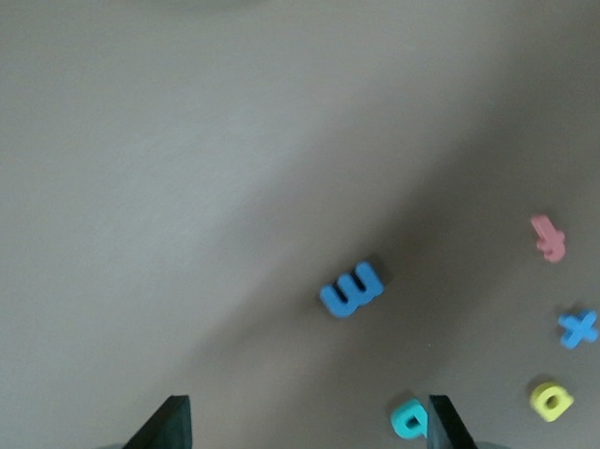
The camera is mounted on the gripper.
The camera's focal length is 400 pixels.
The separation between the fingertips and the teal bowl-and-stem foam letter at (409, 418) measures 6 inches.
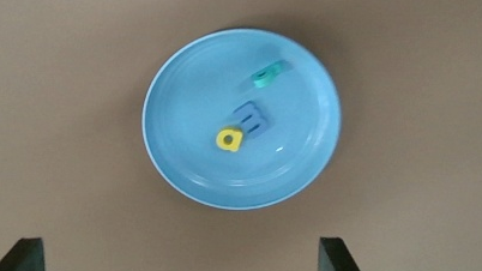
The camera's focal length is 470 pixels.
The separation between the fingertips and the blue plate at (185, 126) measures 13 inches.
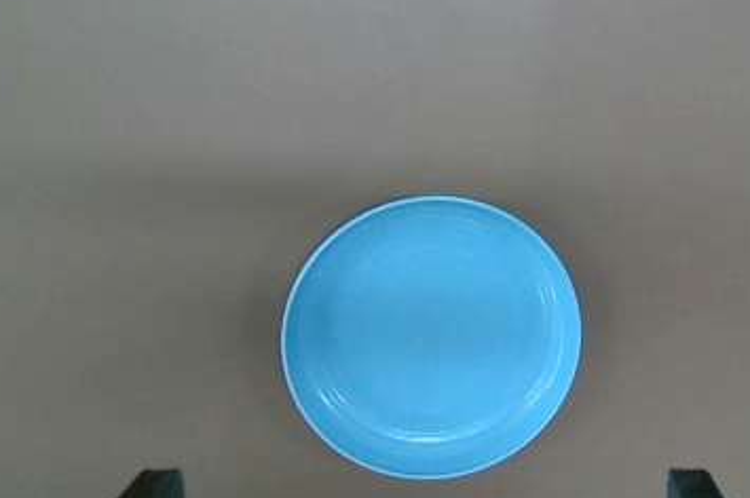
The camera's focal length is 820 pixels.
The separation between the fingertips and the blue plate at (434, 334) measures 16 inches.
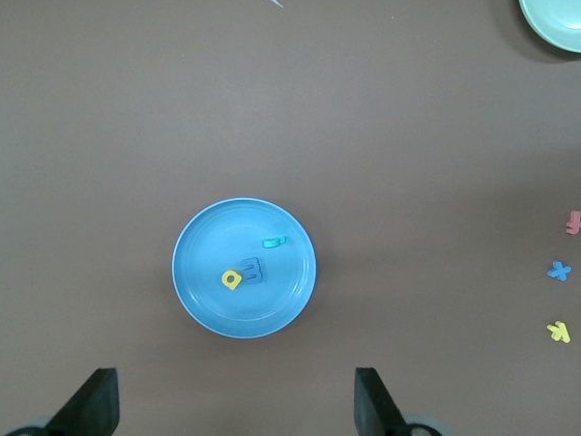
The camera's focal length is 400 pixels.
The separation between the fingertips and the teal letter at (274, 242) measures 16 inches.
